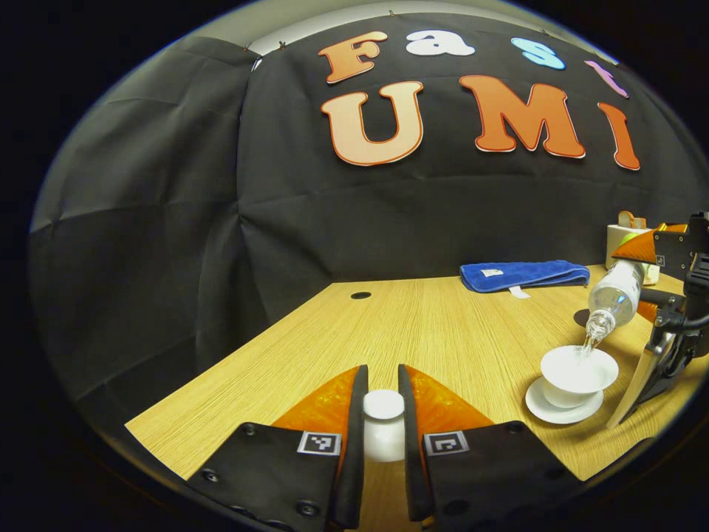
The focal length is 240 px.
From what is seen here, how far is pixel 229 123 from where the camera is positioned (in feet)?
1.88

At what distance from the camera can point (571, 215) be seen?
18.14 inches

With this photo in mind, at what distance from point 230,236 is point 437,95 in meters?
0.79

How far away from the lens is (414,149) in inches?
22.99

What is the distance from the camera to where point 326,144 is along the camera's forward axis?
647mm

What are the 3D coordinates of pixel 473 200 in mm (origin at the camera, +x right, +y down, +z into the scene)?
(331, -213, 582)

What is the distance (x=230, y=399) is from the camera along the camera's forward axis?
0.23 m

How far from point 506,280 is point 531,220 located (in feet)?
0.75

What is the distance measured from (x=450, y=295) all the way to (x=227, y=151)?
827mm

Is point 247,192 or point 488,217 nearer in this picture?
point 488,217

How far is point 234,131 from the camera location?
1.974 ft

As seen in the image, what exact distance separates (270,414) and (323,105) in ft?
2.91

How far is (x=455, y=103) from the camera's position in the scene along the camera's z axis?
48.9 cm

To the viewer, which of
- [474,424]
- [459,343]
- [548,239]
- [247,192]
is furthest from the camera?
[247,192]

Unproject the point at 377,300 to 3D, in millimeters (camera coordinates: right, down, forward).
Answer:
(58, 99, 589)

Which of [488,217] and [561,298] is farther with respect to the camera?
[488,217]

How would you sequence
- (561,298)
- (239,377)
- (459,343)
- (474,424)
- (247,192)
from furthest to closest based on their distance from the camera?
(247,192) → (561,298) → (459,343) → (239,377) → (474,424)

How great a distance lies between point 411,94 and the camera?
516 mm

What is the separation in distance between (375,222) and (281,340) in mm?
463

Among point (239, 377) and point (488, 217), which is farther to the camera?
point (488, 217)

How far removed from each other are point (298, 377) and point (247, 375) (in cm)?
8.1

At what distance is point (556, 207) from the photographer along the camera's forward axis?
481mm

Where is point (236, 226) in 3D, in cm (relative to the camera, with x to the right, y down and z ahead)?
(-37.8, -14.2, 68.0)
